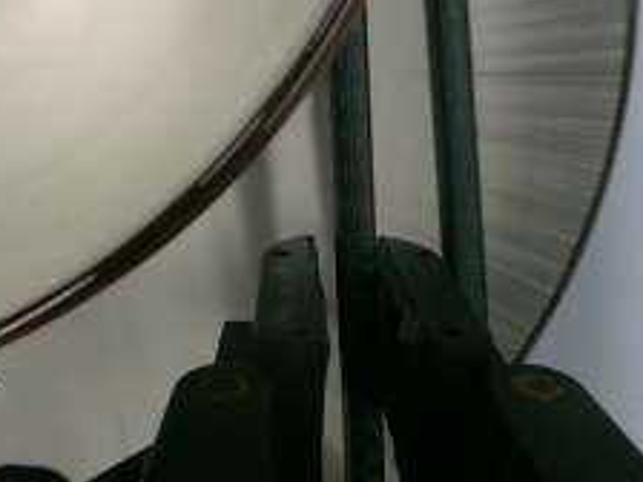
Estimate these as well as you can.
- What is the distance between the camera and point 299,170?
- Estimated at 11.5 centimetres.
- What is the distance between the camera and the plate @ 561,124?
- Estimated at 10.2 centimetres.
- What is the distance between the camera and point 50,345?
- Estimated at 11.2 centimetres.
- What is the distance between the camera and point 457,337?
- Estimated at 7.3 centimetres.
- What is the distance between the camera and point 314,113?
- Estimated at 11.3 centimetres.
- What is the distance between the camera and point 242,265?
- Estimated at 11.6 centimetres.
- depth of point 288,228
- Around 11.6 centimetres.
